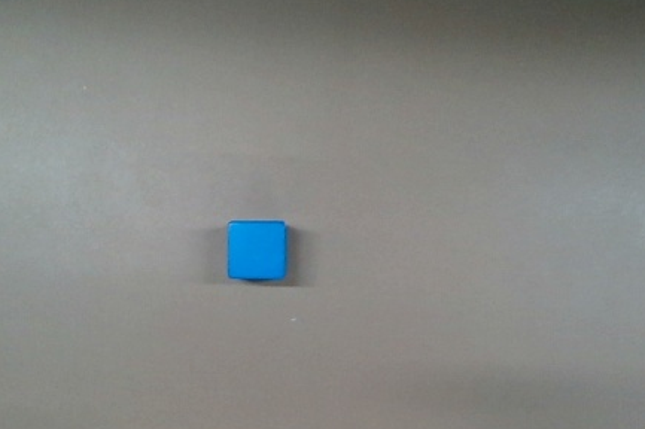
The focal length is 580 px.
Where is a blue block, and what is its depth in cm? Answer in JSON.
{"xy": [256, 240], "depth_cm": 49.3}
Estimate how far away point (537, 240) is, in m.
0.533
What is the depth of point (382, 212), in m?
0.535
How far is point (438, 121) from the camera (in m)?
0.527
